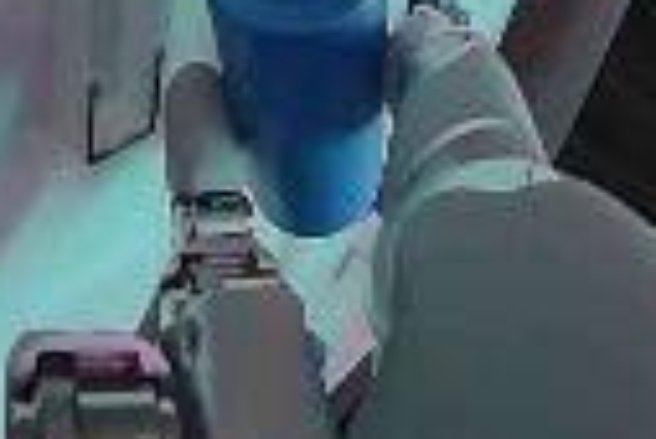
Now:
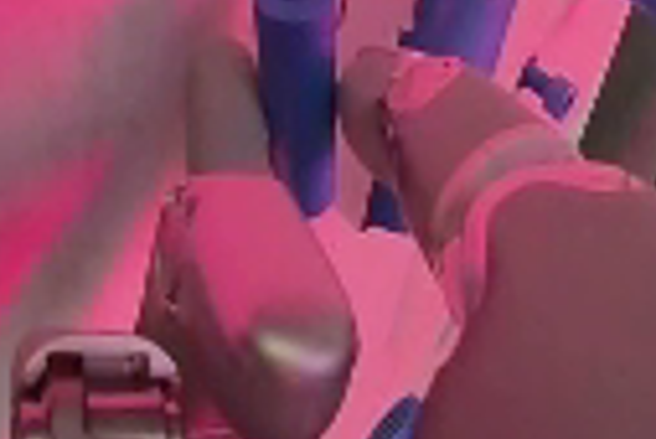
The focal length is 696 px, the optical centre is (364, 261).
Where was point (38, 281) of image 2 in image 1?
out of view
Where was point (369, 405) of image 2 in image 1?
hidden
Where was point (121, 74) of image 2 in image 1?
out of view
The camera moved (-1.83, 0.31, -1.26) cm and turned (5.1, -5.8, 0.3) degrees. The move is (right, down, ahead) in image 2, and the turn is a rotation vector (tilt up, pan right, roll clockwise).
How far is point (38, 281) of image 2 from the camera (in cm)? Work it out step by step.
Same point in image 1: out of view, so can't triangulate
Depth ~ 12.8 cm
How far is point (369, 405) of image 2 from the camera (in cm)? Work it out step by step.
Same point in image 1: hidden, so can't triangulate
Depth ~ 31.6 cm
